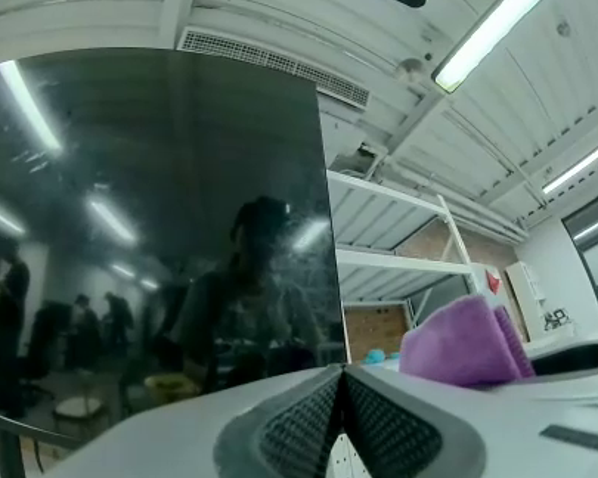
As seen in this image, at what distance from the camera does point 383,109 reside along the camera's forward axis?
5.302ft

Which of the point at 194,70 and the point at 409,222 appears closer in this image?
the point at 194,70

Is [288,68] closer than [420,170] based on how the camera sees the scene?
Yes

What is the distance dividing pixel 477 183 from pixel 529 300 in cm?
199.1

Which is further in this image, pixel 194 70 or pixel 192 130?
pixel 194 70

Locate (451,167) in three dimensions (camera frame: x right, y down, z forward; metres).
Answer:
(1.597, -0.806, 1.997)

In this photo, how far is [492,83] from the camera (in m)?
1.209

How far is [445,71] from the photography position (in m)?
0.970

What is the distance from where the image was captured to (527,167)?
1798mm

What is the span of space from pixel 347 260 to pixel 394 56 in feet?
5.225

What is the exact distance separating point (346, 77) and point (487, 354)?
1.809 m

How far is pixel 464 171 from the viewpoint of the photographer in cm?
202.3

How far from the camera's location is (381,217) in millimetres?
1135

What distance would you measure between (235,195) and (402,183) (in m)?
1.879

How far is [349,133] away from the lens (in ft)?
4.931

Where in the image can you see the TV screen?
(114,245)

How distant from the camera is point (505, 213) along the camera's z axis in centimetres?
244.4

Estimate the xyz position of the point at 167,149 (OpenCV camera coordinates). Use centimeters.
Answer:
(-22.1, -14.9, 34.4)
